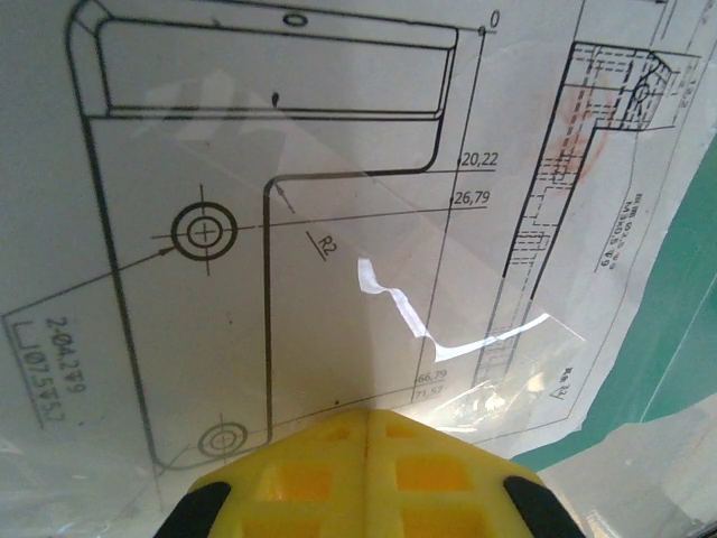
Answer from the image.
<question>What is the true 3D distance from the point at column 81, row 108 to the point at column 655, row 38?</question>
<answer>Just about 0.087 m.</answer>
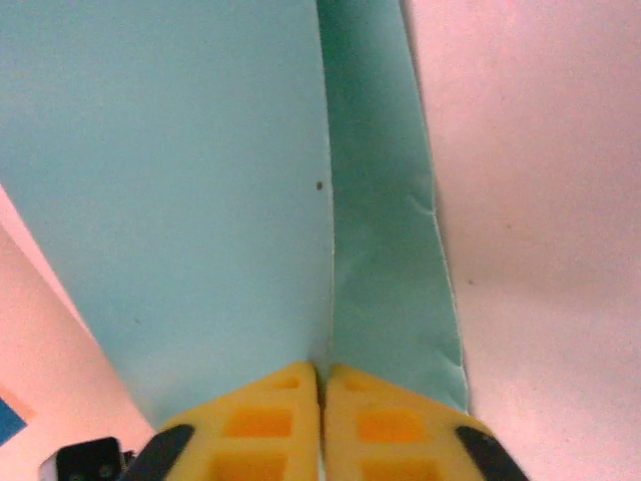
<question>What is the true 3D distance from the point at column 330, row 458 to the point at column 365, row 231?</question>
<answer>Just about 0.054 m.</answer>
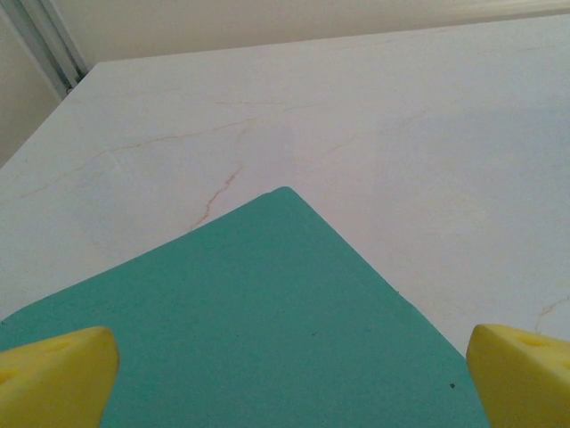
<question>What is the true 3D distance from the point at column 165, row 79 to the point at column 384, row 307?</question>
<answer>Just about 0.323 m.</answer>
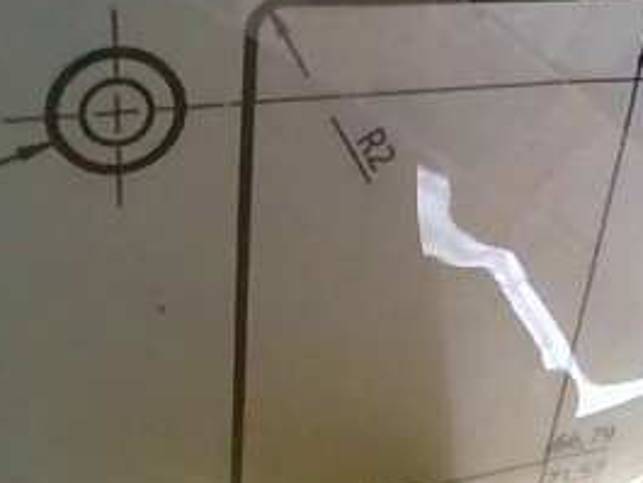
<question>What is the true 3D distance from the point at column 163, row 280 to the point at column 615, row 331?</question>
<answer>Just about 0.042 m.</answer>
